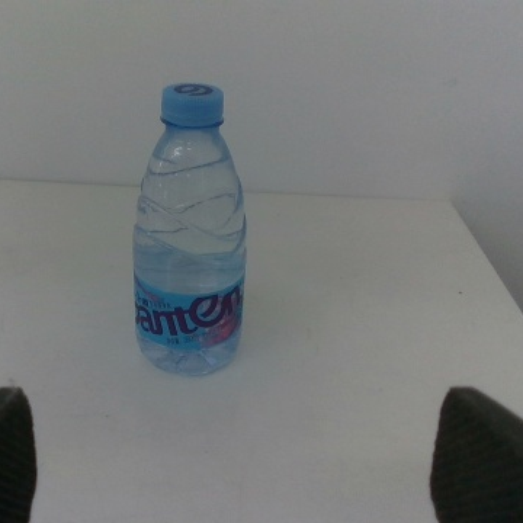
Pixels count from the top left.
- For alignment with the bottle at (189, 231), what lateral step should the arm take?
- left: 13 mm
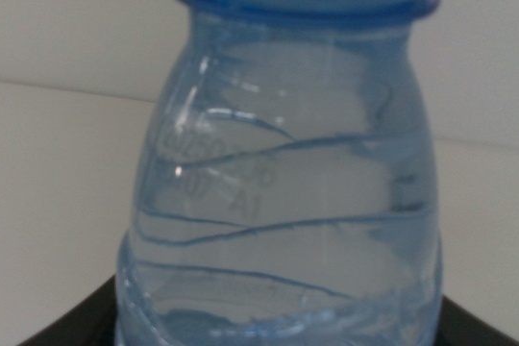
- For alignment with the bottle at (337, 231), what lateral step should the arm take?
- right: 49 mm
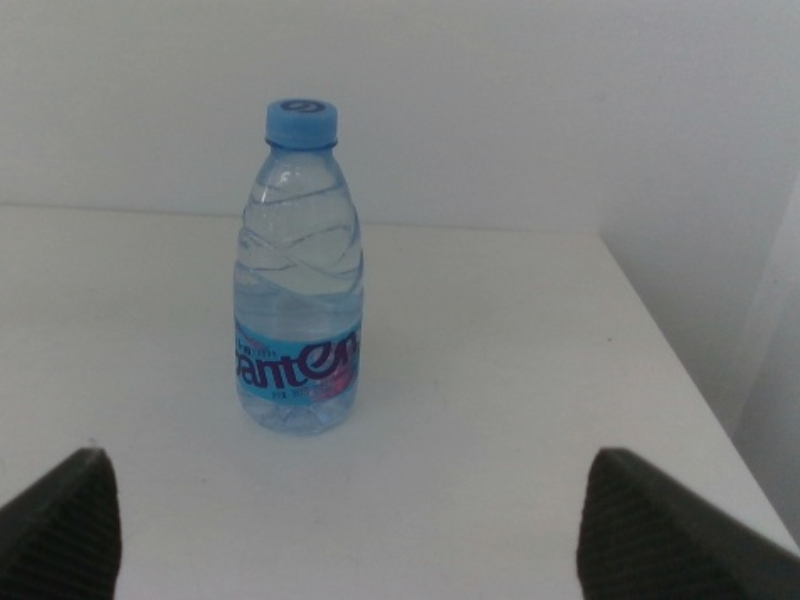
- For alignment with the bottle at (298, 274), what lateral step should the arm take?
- left: 13 mm
